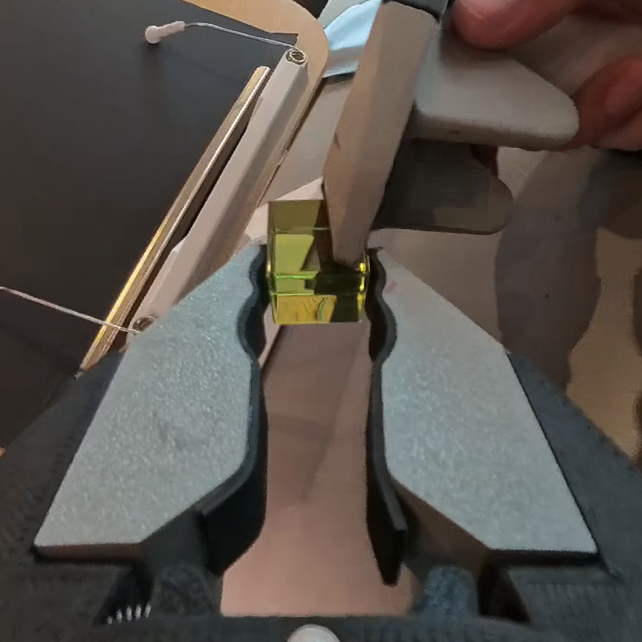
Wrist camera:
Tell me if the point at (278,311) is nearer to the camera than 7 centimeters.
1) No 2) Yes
1
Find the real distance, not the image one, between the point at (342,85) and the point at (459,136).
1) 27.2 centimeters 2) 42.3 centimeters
2
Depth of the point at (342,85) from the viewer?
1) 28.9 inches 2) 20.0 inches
2
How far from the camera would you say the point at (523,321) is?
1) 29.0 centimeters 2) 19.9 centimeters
2
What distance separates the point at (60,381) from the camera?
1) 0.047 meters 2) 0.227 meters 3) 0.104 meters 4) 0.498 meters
2
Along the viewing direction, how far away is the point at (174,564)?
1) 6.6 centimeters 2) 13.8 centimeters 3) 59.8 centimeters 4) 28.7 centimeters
1
